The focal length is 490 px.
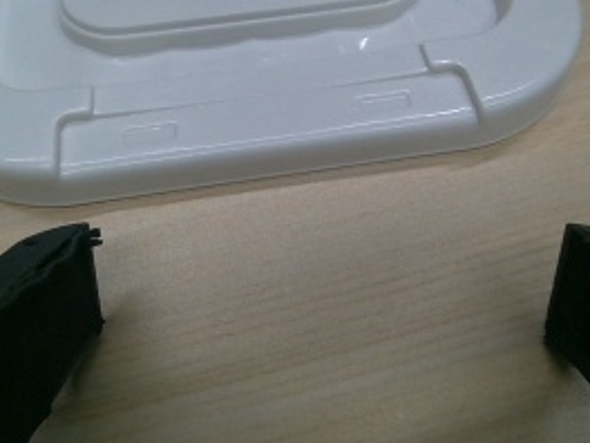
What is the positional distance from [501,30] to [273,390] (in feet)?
0.332

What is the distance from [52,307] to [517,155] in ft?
0.353

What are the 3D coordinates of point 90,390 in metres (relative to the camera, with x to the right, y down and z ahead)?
(-0.041, 0.034, 0.095)

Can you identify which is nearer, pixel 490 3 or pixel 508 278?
pixel 508 278

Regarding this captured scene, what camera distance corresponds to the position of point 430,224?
4.42 inches

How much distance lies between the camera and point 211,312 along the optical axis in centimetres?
10.3

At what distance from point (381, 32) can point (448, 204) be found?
0.050 metres

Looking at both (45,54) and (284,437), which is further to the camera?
(45,54)

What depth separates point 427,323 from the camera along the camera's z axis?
0.336 feet

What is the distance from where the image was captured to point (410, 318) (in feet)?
0.337

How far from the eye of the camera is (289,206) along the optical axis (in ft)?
0.373

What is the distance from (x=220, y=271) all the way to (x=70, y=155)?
0.139 ft

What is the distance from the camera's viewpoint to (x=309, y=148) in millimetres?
110

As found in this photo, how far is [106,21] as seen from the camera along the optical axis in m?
0.122

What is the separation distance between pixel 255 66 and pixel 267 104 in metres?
0.017

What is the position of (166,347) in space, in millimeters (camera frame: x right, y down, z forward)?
(-27, 26, 99)

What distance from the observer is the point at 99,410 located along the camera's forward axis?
0.094 meters

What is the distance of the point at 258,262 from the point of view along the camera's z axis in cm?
10.8

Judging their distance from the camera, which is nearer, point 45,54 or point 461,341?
point 461,341

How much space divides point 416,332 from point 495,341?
0.053 ft

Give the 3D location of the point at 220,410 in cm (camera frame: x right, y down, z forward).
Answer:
(-1.5, 3.7, 9.4)
